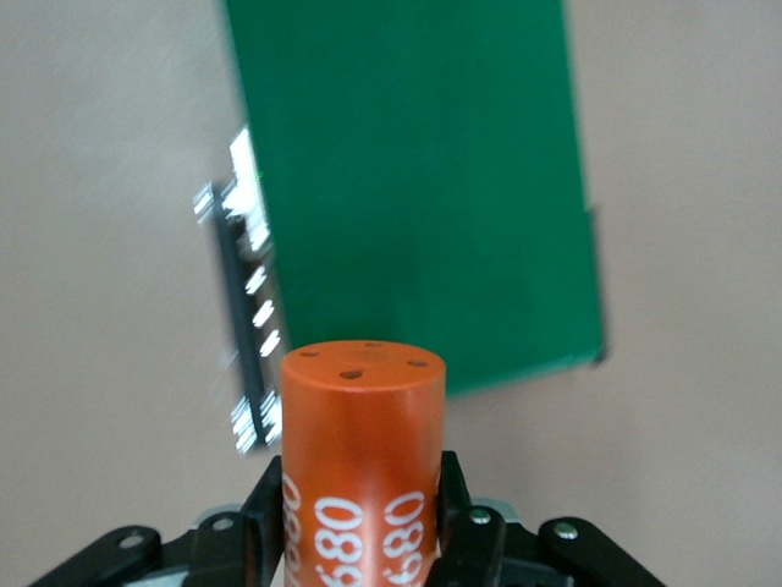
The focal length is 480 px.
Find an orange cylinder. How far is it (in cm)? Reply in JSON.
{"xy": [362, 400], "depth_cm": 10.7}
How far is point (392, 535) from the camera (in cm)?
11.2
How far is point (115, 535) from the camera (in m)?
0.106
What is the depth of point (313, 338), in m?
0.207
